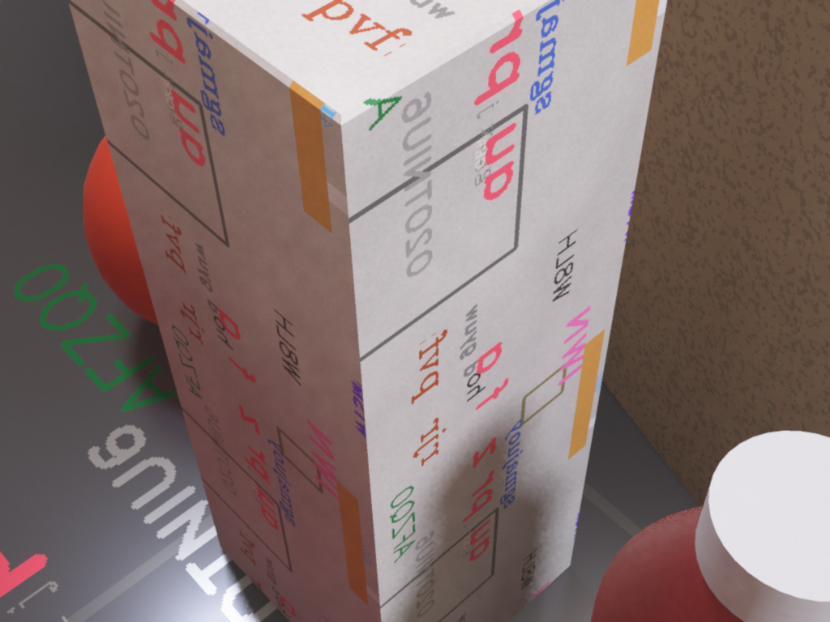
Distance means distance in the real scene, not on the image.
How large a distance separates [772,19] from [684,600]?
0.391ft

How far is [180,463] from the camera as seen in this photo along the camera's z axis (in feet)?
1.20

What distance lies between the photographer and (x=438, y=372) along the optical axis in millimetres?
213

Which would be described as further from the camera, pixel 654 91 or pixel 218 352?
pixel 654 91

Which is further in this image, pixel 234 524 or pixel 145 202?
pixel 234 524

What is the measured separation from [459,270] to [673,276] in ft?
0.44

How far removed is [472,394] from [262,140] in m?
0.07

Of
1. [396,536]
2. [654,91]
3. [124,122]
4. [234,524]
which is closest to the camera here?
[124,122]

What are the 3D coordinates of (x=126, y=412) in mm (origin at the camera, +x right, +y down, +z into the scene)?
(-92, 32, 377)

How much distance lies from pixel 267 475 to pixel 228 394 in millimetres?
23

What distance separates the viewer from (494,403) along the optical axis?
0.24 m

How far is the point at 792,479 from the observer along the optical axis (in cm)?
18.6

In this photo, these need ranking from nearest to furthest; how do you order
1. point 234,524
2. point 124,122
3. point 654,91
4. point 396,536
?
1. point 124,122
2. point 396,536
3. point 654,91
4. point 234,524

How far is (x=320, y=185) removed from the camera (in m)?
0.17

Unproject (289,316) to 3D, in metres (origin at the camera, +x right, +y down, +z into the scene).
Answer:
(-0.022, 0.001, 0.204)

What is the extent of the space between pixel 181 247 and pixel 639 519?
0.18m

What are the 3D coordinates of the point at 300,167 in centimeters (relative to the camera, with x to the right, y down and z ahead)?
(-1.6, -2.1, 17.0)

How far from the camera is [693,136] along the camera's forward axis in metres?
0.28

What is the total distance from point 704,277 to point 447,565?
0.323ft

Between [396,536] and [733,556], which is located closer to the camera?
[733,556]

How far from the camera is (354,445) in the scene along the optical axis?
0.21m

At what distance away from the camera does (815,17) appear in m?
0.23

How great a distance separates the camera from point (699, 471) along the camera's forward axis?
342 mm
